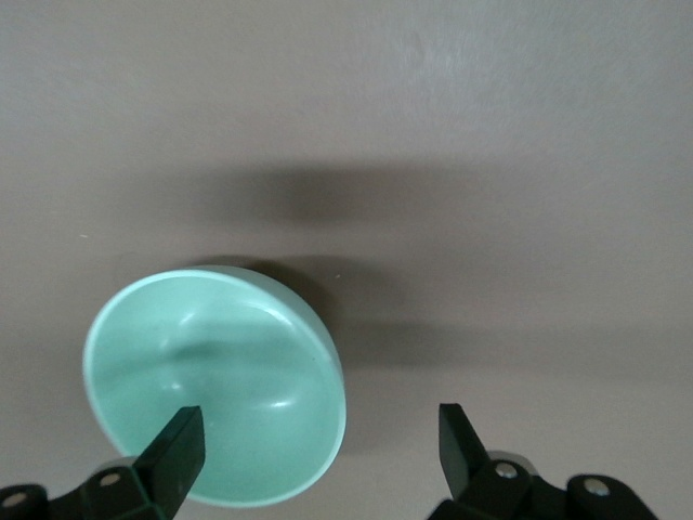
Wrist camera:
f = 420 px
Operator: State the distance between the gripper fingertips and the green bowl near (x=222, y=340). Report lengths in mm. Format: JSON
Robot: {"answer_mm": 113}
